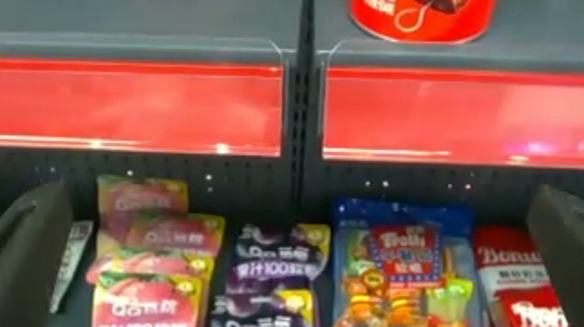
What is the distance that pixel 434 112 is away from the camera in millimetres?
254

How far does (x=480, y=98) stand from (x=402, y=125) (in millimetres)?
33

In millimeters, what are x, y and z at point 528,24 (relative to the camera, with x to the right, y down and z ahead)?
(104, -60, 272)

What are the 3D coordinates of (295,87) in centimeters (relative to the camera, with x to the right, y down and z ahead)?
(0.1, -3.3, 26.9)

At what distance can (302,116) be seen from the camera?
10.72 inches

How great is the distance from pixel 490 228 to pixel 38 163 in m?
0.548

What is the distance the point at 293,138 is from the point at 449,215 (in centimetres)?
45.7

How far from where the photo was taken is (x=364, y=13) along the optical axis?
0.275 metres

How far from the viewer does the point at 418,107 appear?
254mm

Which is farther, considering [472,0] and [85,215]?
[85,215]

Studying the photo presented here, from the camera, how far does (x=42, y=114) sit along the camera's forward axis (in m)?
0.265

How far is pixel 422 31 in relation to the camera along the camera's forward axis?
261 mm

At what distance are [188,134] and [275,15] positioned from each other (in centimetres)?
7.1

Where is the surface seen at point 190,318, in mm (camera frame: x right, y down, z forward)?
(-103, 159, 581)

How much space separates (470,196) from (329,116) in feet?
1.604

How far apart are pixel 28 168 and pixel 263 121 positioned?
0.536 m

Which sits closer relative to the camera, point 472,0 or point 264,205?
point 472,0

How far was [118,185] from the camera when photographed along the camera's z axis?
28.00 inches

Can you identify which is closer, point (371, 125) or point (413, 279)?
point (371, 125)

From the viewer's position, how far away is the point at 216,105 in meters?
0.261

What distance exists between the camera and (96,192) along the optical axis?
0.720 metres
